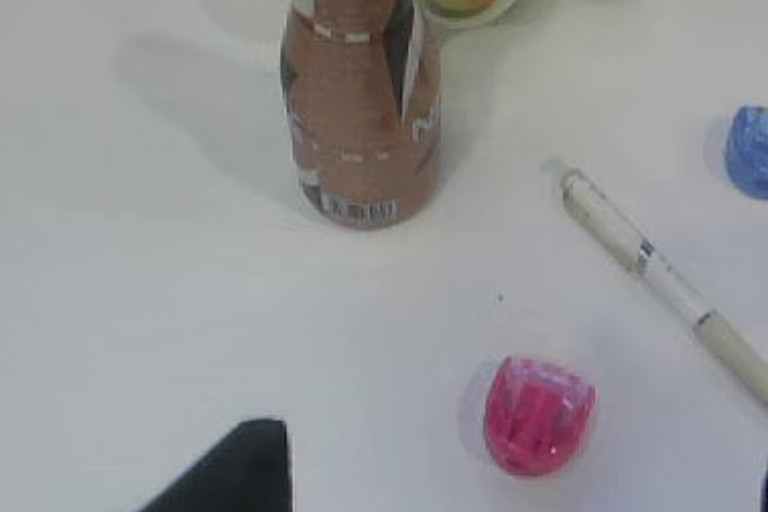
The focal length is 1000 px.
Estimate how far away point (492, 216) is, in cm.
41.4
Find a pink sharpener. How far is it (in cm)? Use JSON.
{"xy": [533, 413], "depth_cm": 35.4}
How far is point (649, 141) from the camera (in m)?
0.44
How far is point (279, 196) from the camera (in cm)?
41.2
